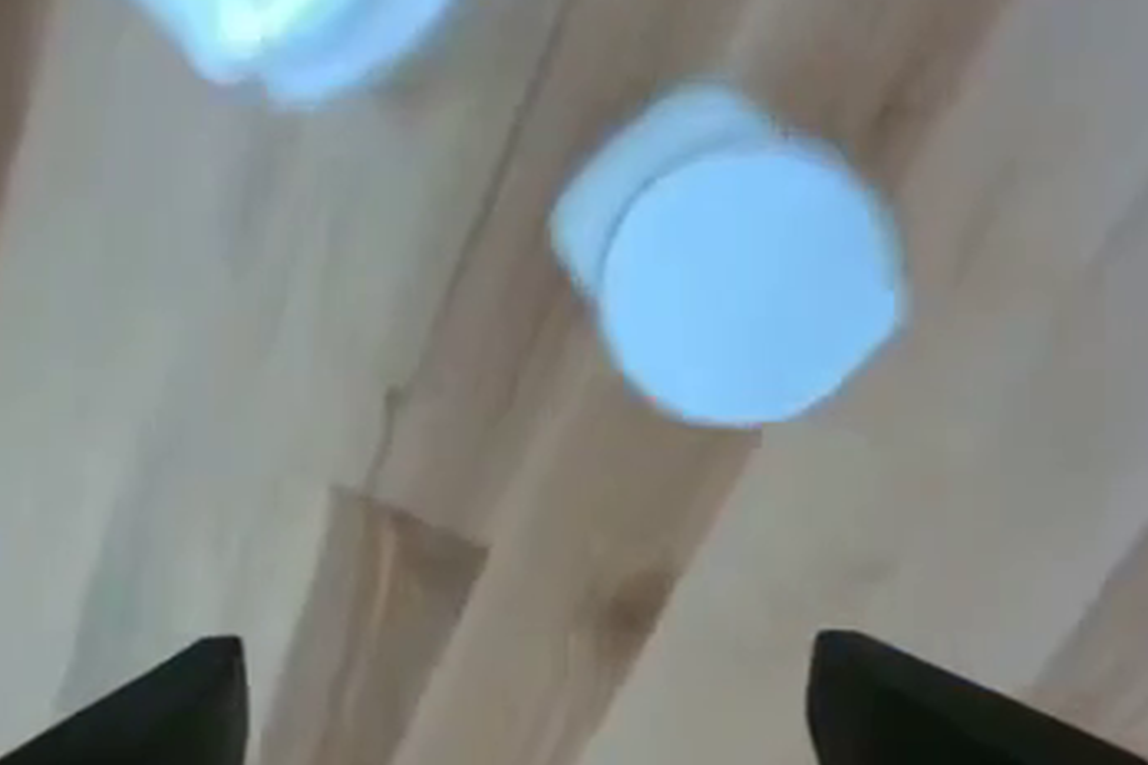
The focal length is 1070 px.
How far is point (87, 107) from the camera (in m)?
0.229
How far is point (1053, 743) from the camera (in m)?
0.078
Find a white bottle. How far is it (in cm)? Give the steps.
Location: (724, 229)
Edges: (620, 369), (837, 152)
Apparent size = √((837 - 620)² + (369 - 152)²) = 307 px
Real size ≈ 4.0 cm
Distance from the camera = focal length × real size / apparent size = 1070 × 4.0 / 307 = 13.9 cm
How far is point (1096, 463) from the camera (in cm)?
23.4
